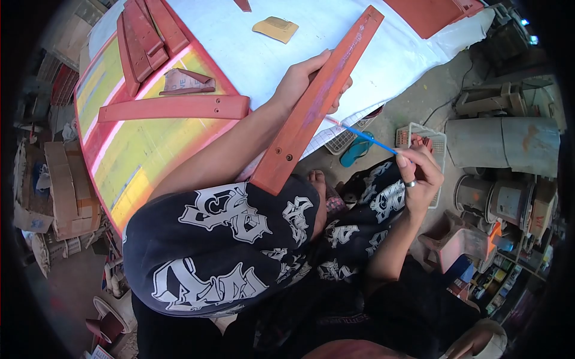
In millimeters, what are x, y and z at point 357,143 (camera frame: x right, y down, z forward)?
(372, -182, 976)

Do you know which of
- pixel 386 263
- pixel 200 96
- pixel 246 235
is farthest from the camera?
pixel 386 263

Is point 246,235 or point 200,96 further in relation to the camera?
point 200,96

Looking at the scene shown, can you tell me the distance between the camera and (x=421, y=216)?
253mm

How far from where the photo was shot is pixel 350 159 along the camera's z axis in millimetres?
1010

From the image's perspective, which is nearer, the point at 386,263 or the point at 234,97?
the point at 234,97

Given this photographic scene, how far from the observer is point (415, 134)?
919 mm

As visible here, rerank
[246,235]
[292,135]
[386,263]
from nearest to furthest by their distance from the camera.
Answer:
[246,235] < [292,135] < [386,263]

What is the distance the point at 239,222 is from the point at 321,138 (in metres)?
0.173

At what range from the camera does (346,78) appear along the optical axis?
20.9 centimetres

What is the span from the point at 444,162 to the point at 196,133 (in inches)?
50.33

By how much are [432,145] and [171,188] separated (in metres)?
1.355

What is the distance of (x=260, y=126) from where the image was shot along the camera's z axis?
0.217 metres

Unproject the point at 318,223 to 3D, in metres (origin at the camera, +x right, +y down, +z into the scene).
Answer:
(0.069, 0.120, 0.448)

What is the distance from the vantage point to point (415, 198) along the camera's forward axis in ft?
0.765

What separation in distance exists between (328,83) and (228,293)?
0.247 m

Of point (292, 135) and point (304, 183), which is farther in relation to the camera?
point (304, 183)

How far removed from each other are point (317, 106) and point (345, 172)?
868 millimetres

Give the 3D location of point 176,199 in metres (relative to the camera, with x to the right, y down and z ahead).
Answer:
(-0.106, 0.022, 0.146)

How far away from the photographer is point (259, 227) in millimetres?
211

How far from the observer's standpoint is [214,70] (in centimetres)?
24.6

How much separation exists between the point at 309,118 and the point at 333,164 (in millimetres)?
850

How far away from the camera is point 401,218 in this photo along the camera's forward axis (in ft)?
0.974
